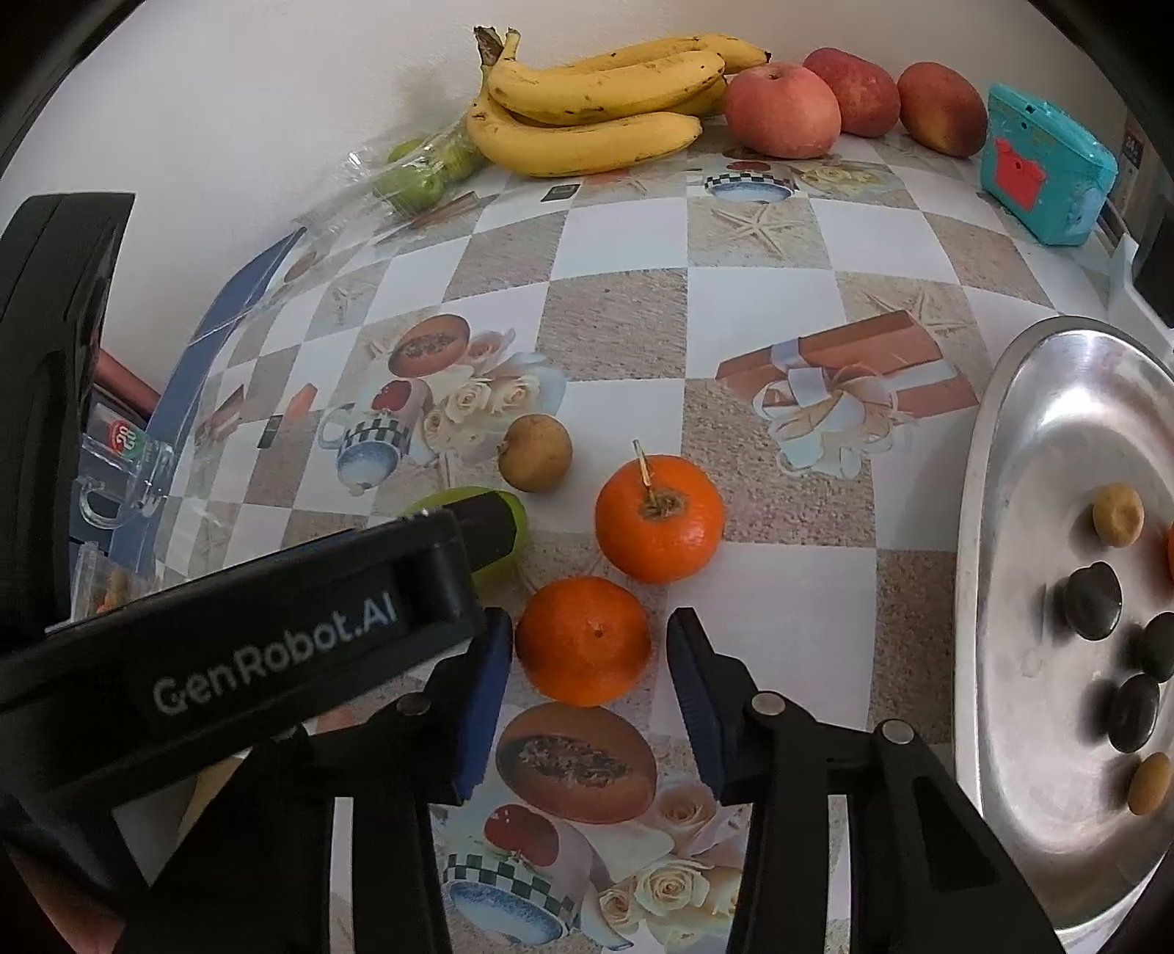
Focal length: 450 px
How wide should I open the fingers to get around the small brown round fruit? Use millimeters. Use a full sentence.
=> Measured across, the small brown round fruit comes to 24 millimeters.
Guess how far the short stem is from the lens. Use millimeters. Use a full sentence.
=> Along the camera's viewing axis, the short stem is 114 millimeters out.
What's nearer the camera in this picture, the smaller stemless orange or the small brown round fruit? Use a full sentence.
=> The nearer to the camera, of the smaller stemless orange and the small brown round fruit, is the smaller stemless orange.
